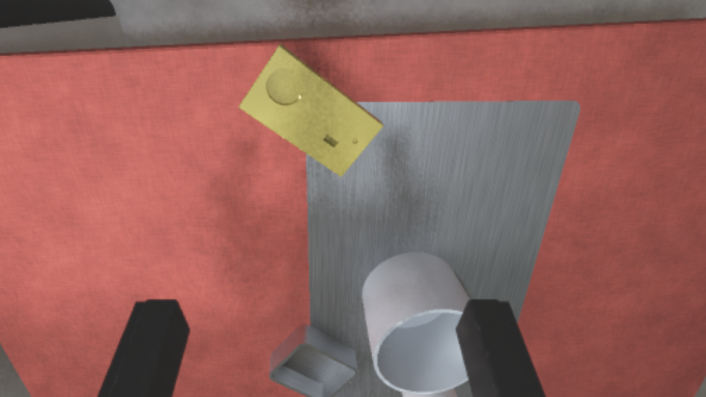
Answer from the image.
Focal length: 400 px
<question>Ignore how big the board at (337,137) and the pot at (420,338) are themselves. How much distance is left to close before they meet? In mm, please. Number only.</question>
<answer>115</answer>
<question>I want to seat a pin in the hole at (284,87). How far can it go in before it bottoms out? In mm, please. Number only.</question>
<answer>7</answer>
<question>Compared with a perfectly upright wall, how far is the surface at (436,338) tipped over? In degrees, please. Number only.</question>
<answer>1</answer>
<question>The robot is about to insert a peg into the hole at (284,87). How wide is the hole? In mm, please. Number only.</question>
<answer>29</answer>
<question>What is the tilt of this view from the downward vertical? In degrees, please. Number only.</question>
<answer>28</answer>
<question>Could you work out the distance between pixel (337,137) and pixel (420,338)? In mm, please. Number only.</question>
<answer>253</answer>
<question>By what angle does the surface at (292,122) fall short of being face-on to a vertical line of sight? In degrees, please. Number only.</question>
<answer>0</answer>
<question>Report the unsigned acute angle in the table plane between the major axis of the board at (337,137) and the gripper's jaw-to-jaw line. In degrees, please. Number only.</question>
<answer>37</answer>
